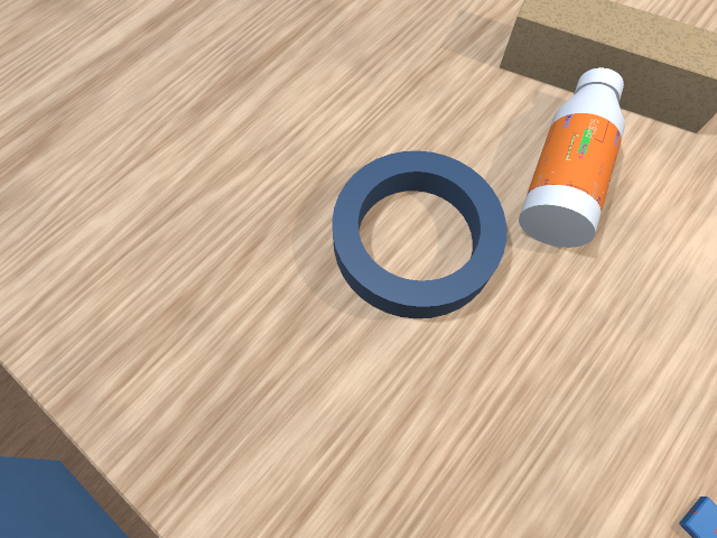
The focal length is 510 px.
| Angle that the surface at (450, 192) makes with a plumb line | 0° |
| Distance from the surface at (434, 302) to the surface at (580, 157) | 12.7 cm |
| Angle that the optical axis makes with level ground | 67° |
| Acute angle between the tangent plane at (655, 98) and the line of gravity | 0° |
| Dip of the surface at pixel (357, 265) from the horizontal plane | 0° |
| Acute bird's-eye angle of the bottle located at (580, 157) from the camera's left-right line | 67° |
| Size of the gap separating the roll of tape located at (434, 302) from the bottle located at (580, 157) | 1.0 cm |
